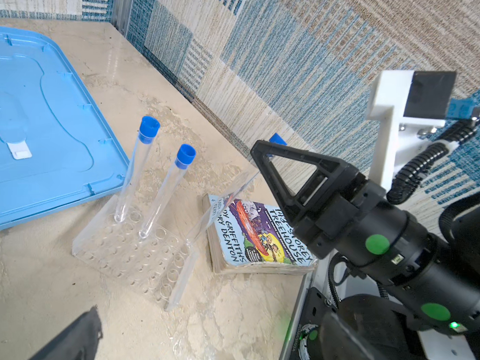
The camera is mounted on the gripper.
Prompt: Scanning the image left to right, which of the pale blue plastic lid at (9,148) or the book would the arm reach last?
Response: the book

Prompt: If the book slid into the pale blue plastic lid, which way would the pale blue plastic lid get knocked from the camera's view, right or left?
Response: left

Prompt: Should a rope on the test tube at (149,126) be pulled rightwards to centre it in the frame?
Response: yes

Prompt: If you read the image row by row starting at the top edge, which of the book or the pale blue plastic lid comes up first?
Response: the pale blue plastic lid

